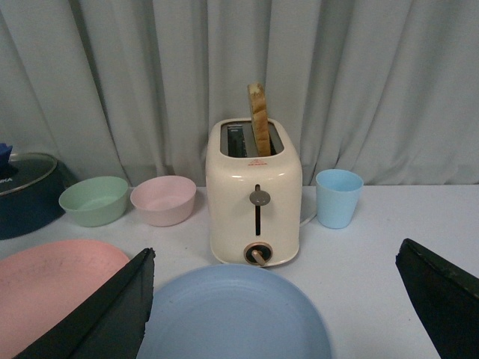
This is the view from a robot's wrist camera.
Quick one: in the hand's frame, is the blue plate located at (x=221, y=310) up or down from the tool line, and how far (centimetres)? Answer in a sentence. For the arm to point straight at the blue plate located at (x=221, y=310), its up/down shift in the gripper's own frame is 25.2 centimeters down.
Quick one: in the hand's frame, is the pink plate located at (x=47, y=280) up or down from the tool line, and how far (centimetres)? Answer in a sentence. For the arm to point straight at the pink plate located at (x=47, y=280), its up/down shift in the gripper's own frame is 25.5 centimeters down.
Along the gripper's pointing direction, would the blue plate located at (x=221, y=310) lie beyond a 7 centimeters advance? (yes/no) yes
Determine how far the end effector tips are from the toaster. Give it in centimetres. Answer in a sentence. The Euclidean distance from the gripper fingertips to the toaster is 26.0 centimeters.
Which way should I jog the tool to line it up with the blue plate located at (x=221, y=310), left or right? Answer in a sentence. Relative to the end effector, the blue plate located at (x=221, y=310) falls on the left.
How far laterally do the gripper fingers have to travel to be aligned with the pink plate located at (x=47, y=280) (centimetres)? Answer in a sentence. To line the gripper up with the pink plate located at (x=47, y=280), it needs to move 27.8 centimeters to the left.
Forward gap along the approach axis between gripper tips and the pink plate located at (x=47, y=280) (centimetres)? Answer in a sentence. Depth-wise, along the approach, the pink plate located at (x=47, y=280) lies in front of the fingers by 21.3 centimeters.
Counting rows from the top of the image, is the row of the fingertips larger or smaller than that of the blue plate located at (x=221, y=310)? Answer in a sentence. The row number is smaller for the fingertips.
